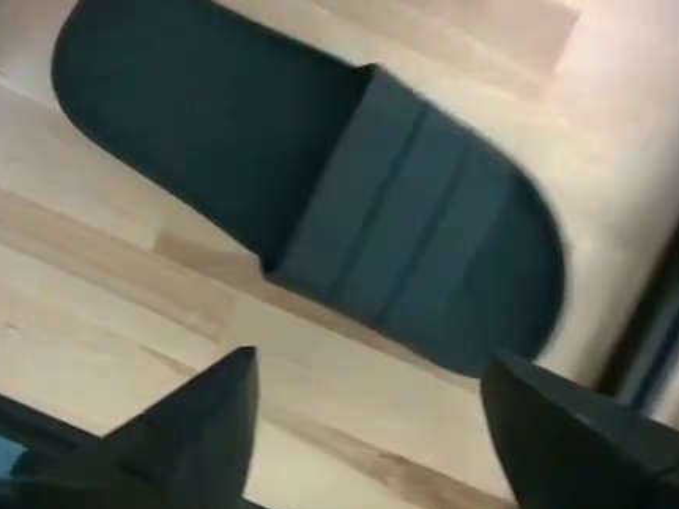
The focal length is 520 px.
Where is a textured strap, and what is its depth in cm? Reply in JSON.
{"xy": [408, 196], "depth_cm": 18.1}
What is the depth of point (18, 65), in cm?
23.5
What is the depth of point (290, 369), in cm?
24.8
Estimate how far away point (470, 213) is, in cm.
18.7
